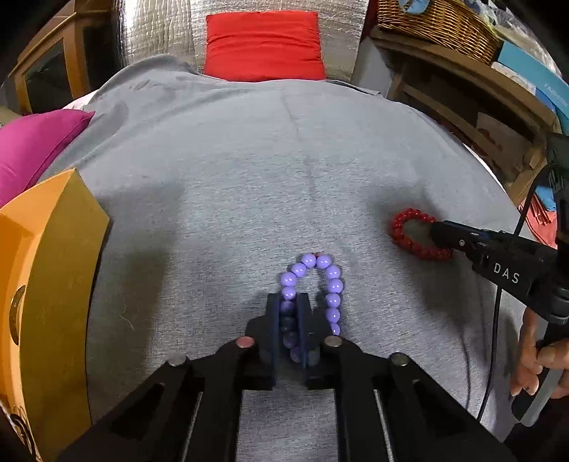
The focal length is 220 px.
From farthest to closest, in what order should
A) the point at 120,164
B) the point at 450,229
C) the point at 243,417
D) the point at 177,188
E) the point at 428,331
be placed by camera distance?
the point at 120,164, the point at 177,188, the point at 450,229, the point at 428,331, the point at 243,417

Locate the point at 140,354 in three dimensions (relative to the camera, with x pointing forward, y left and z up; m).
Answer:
(0.099, 0.088, -0.068)

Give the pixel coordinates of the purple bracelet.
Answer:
[331,284]

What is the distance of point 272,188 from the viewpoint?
0.590ft

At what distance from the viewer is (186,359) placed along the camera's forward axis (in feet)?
0.218

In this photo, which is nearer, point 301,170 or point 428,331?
point 428,331

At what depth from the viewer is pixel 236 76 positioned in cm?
49.4

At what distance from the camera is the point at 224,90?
0.347 m

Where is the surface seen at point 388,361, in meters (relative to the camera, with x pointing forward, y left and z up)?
(0.066, -0.039, -0.044)

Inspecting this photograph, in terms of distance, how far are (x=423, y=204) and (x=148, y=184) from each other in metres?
0.279

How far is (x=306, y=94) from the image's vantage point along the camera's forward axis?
363mm

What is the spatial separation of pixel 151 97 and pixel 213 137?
252mm

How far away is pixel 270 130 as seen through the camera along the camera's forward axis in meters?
0.246

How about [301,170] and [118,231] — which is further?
[301,170]

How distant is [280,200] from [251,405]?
0.477ft

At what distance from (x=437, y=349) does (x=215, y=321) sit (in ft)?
0.482

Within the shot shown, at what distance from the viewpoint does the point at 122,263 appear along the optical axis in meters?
0.133

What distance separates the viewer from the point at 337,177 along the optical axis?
7.65 inches
